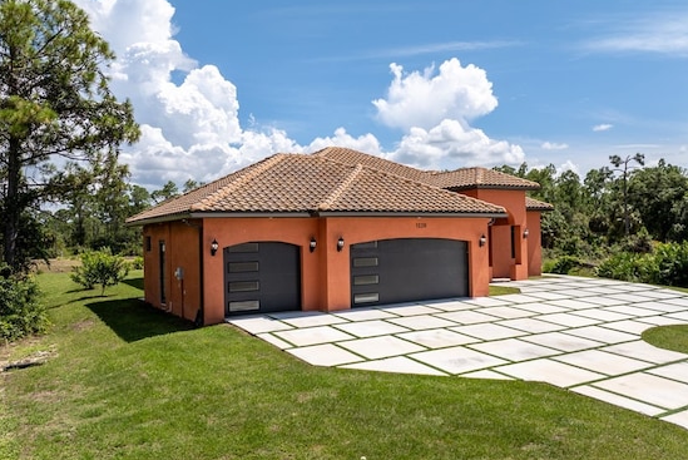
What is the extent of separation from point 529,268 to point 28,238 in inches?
846

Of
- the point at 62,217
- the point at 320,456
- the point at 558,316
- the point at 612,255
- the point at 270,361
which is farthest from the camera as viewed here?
the point at 612,255

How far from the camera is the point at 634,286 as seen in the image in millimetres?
19756

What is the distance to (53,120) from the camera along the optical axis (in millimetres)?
17925

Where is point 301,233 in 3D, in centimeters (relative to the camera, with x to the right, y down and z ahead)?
(-117, 11, 1400)

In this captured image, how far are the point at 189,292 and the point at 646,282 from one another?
20162 mm

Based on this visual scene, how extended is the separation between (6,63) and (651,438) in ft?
71.0

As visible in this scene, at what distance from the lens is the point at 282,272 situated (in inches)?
547

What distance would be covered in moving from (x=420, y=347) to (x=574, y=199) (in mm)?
43953

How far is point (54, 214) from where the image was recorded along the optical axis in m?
21.6

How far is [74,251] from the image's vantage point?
1944 inches

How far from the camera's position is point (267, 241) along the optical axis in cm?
1356

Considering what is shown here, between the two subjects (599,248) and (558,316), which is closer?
(558,316)

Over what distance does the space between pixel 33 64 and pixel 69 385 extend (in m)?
14.8

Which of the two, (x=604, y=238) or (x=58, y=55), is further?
(x=604, y=238)

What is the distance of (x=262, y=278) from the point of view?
13635 mm

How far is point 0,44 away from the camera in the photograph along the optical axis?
1835cm

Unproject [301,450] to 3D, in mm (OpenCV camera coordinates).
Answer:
(-461, 2397, 5532)

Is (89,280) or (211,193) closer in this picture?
(211,193)

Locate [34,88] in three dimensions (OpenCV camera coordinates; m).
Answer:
(-11.53, -5.27, 19.08)

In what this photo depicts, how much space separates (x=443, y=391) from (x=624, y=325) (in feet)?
23.4

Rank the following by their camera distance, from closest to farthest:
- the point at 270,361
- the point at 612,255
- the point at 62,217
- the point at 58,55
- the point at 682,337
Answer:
the point at 270,361
the point at 682,337
the point at 58,55
the point at 62,217
the point at 612,255

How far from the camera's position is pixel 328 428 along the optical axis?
604cm
